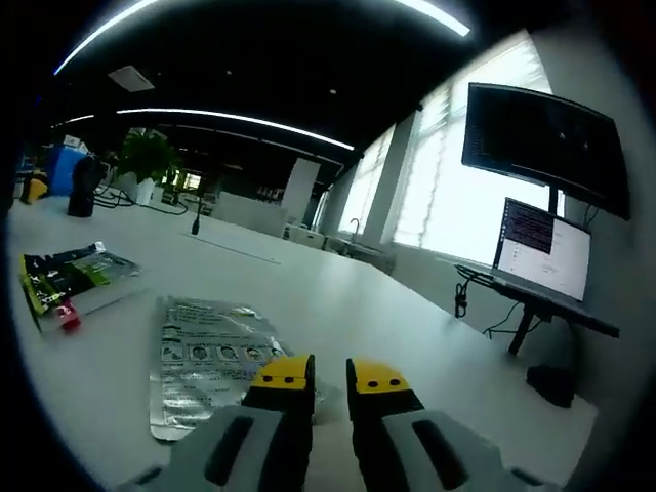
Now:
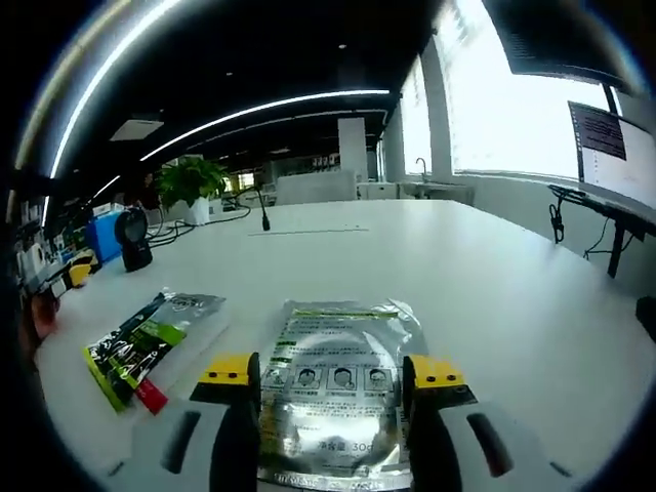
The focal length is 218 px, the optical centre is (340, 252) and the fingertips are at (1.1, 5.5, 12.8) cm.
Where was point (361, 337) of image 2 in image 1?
[229, 328]
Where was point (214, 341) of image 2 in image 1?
[132, 295]
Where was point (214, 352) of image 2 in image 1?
[127, 304]
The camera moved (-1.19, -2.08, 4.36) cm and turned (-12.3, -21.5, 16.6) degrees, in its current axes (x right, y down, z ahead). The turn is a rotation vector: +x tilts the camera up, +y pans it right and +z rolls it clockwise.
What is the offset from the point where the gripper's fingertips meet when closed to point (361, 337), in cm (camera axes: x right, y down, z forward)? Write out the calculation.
In image 1: (229, 328)
Lens distortion: too large to triangulate
Depth by eye ≈ 14.7 cm
Right of the camera ≈ 1.5 cm
Down from the camera ≈ 6.1 cm
From the fingertips = (right, down, depth) − fingertips = (1.5, 6.1, 14.7) − (1.1, 5.5, 12.8) = (0.4, 0.6, 1.9) cm
Between the fingers? no
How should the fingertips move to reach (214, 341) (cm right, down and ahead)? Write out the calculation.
In image 1: (132, 295)
Lens distortion: too large to triangulate
Depth by eye ≈ 14.8 cm
Right of the camera ≈ -10.5 cm
Down from the camera ≈ 7.4 cm
From the fingertips = (right, down, depth) − fingertips = (-10.5, 7.4, 14.8) − (1.1, 5.5, 12.8) = (-11.6, 1.9, 2.0) cm
Between the fingers? no
